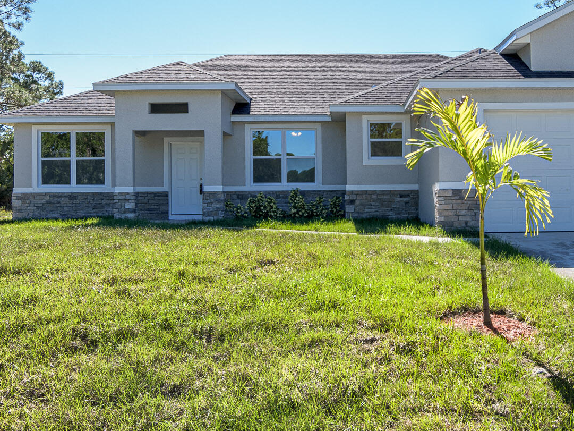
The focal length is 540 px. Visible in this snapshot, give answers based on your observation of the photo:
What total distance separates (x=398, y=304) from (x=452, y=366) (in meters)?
1.38

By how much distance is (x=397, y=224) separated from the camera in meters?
12.1

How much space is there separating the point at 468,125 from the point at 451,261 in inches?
118

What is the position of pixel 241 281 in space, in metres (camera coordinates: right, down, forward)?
(-0.47, 0.73, 6.42)

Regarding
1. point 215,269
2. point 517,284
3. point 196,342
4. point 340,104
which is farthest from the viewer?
point 340,104

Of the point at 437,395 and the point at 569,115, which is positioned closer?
the point at 437,395

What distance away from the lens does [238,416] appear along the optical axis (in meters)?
3.45

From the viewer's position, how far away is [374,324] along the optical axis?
4.72 m

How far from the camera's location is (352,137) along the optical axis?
1430cm

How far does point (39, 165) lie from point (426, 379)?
15994mm

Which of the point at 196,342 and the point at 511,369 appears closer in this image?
the point at 511,369

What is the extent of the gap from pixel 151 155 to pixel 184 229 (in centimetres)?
516

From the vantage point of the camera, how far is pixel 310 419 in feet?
11.0

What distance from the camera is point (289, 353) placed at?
4.30 m

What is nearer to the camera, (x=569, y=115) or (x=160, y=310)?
(x=160, y=310)

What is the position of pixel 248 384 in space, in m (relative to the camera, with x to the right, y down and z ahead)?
(-0.23, 1.13, 3.84)

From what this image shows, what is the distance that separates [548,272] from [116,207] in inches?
476

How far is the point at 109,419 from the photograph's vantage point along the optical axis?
3571mm

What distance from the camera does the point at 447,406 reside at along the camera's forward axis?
10.9ft

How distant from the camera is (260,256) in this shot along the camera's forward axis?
7.83 metres

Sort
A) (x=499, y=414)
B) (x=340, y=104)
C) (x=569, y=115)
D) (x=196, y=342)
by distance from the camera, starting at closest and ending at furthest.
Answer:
(x=499, y=414) → (x=196, y=342) → (x=569, y=115) → (x=340, y=104)

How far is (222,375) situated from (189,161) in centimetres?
1317

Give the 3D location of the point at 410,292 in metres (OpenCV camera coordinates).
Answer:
(1.31, 0.81, 5.59)
